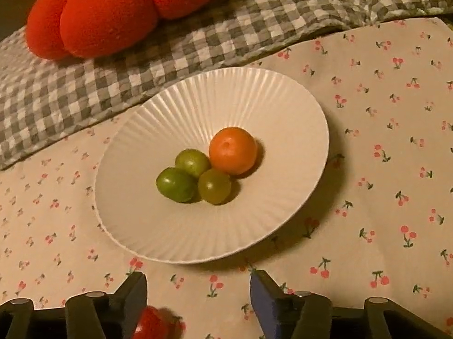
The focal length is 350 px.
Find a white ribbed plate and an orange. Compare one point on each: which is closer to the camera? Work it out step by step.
White ribbed plate: at (258, 101), depth ~ 31.8 cm
Orange: at (233, 149), depth ~ 28.3 cm
Compare the depths: 28.3 < 31.8
Closer to the camera: orange
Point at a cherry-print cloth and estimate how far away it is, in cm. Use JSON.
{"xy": [436, 207], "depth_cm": 22.0}
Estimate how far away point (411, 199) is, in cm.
23.2
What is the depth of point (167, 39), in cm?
41.2
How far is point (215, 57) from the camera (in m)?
0.388
